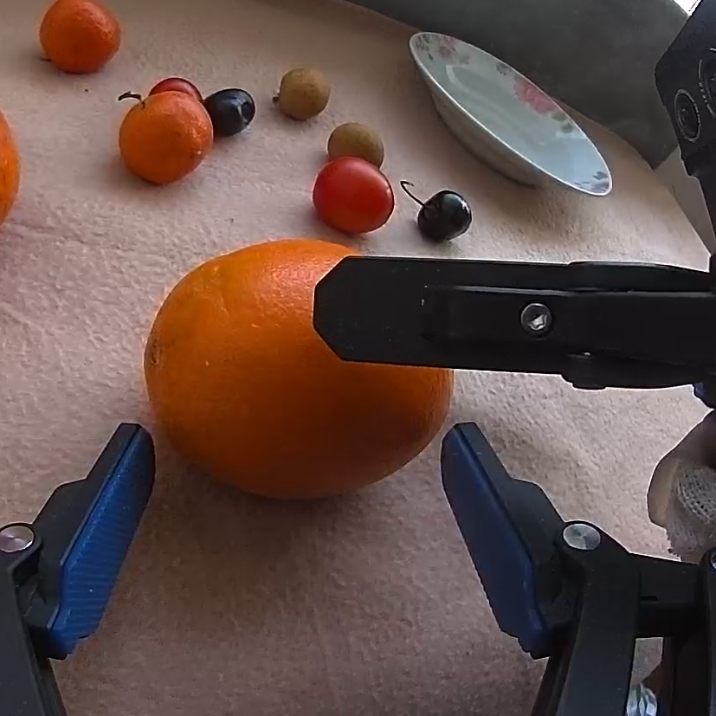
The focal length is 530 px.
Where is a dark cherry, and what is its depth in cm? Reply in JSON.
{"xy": [229, 106], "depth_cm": 22.5}
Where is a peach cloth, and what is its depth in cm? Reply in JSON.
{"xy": [282, 661], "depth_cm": 10.7}
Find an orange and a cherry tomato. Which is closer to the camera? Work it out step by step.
Orange: at (248, 391), depth ≈ 10.3 cm
Cherry tomato: at (354, 196), depth ≈ 20.7 cm
Depths: 10.3 < 20.7
Closer: orange
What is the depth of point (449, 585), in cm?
13.6
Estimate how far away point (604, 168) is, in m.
0.353
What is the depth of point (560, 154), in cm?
37.3
